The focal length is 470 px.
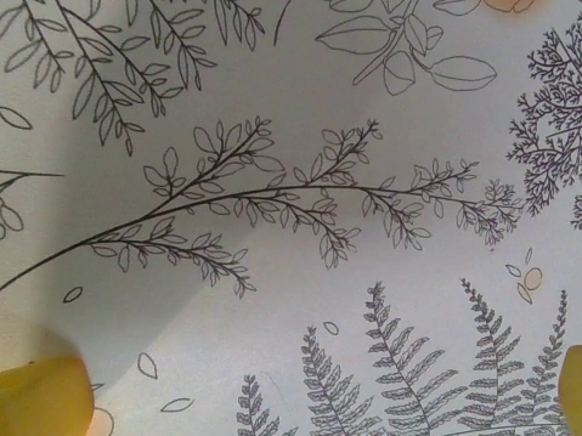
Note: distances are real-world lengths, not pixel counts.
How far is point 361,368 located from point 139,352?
0.056m

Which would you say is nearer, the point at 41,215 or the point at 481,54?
the point at 41,215

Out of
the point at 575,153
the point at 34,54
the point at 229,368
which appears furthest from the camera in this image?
the point at 575,153

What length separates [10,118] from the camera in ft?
0.268

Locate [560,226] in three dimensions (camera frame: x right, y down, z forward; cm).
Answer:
(8.2, 0.3, 14.0)

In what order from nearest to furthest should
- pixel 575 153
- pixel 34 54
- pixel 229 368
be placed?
pixel 34 54
pixel 229 368
pixel 575 153

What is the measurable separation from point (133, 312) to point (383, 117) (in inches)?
2.71

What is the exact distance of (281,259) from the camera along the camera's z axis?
10.7 cm

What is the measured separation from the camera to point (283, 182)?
103mm

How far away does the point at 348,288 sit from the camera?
116 mm

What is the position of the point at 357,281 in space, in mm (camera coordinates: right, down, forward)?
(17, 15, 116)

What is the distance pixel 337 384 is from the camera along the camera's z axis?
0.401 ft

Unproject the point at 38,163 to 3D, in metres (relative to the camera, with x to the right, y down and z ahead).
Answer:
(-0.044, -0.010, 0.085)

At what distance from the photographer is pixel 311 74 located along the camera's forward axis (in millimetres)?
99

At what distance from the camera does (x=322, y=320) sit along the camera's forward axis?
0.116 m

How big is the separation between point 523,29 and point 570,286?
8.3cm

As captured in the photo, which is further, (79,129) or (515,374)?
(515,374)

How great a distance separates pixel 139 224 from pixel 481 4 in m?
0.094

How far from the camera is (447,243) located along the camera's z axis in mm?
124

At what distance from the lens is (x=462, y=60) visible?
11.2cm

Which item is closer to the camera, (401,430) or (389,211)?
(389,211)

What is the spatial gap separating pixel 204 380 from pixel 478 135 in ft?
0.294

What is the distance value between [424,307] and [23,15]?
0.361 ft
